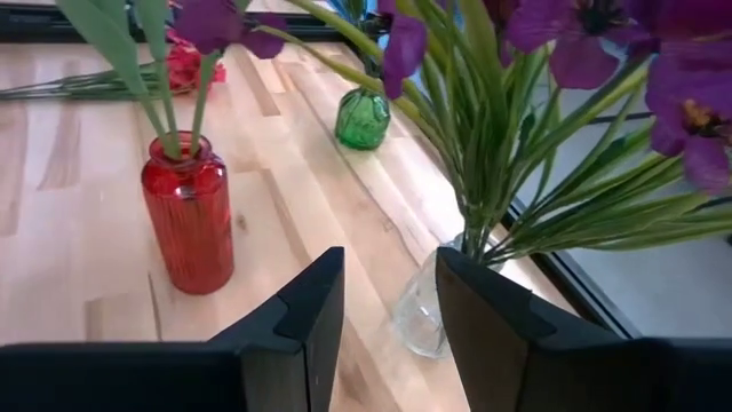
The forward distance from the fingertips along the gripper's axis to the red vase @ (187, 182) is 12.5 cm.
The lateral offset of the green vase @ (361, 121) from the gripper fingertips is 1.4 cm to the left.
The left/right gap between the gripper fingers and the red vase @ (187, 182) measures 12.1 cm to the left.
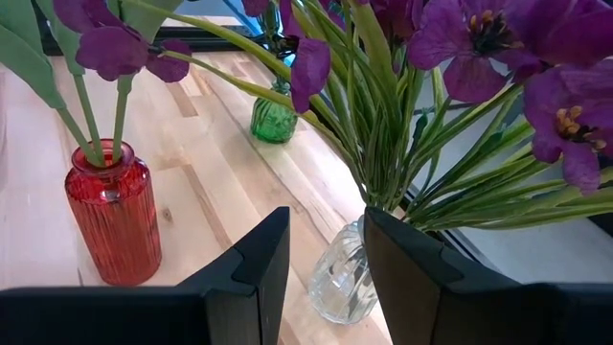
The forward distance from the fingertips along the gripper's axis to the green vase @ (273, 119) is 33.8 cm.
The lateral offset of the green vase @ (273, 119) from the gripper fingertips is 5.5 cm to the left.
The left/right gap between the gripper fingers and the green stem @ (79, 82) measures 14.4 cm to the left.
